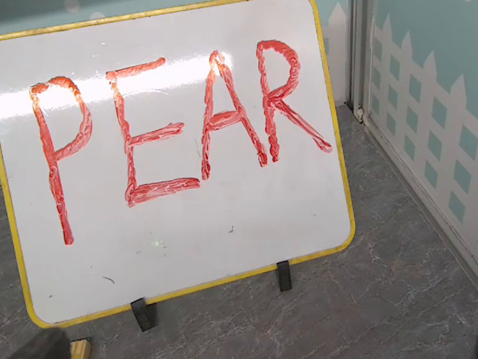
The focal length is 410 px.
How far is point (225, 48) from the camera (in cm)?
44.9
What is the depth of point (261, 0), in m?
0.46
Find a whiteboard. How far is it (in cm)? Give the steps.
Position in the image: (160, 227)
Edge pixels: (2, 186), (336, 122)
Span in the image = sqrt((336 - 2)^2 + (186 - 122)^2) = 340 px
Actual span ≈ 35.3 cm
Depth = focal length * actual span / span in the image = 410 * 35.3 / 340 = 42.6 cm
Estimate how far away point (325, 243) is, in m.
0.47
